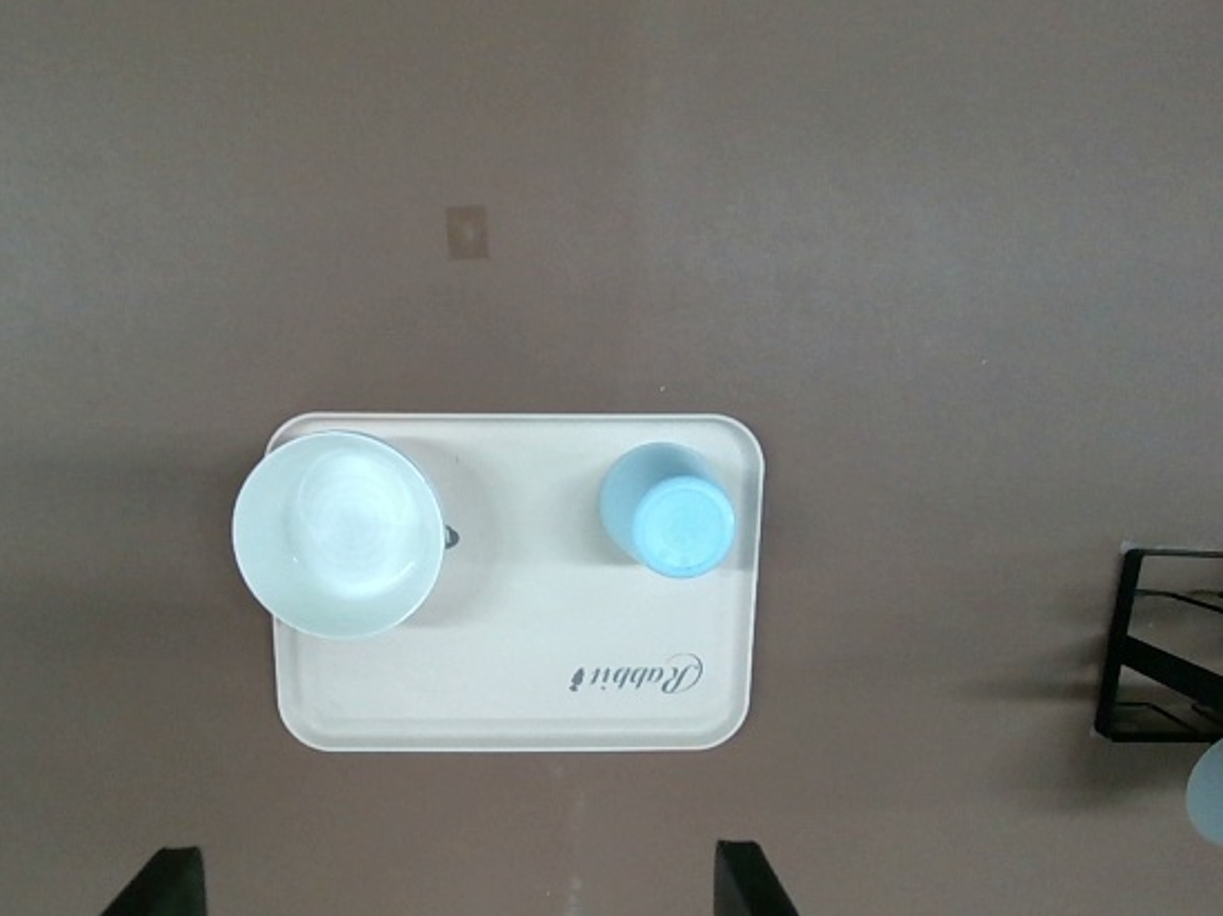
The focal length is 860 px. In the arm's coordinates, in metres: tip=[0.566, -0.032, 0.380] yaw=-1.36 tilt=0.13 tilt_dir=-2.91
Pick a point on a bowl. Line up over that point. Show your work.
Bowl: pixel (341, 532)
Spot straight below the gripper: (499, 496)
Gap right in the image ≈ -0.097 m
Gap up in the image ≈ -0.016 m
Image right, in the arm's axes = (cos(yaw), sin(yaw)) = (cos(-1.36), sin(-1.36)) = (0.209, -0.978)
Image up, in the arm's axes = (-sin(yaw), cos(yaw)) = (0.978, 0.209)
Move = gap right × image right + gap up × image up = -0.097 × (0.209, -0.978) + (-0.016) × (0.978, 0.209) = (-0.036, 0.092) m
Goal = tip + move = (0.566, -0.032) + (-0.036, 0.092) = (0.530, 0.060) m
Length of the move = √((-0.036)² + 0.092²) = 0.099 m
Lined up before moving (within 0.02 m)? 0.099 ≥ 0.02, so no
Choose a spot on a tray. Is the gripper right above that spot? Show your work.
Tray: pixel (512, 670)
Spot straight below the gripper: (499, 496)
Gap right in the image ≈ 0.005 m
Gap up in the image ≈ -0.116 m
Image right, in the arm's axes = (cos(yaw), sin(yaw)) = (cos(-1.36), sin(-1.36)) = (0.209, -0.978)
Image up, in the arm's axes = (-sin(yaw), cos(yaw)) = (0.978, 0.209)
Move = gap right × image right + gap up × image up = 0.005 × (0.209, -0.978) + (-0.116) × (0.978, 0.209) = (-0.112, -0.029) m
Goal = tip + move = (0.566, -0.032) + (-0.112, -0.029) = (0.454, -0.061) m
Length of the move = √((-0.112)² + (-0.029)²) = 0.116 m
Lined up (within 0.02 m)? 0.116 ≥ 0.02, so no
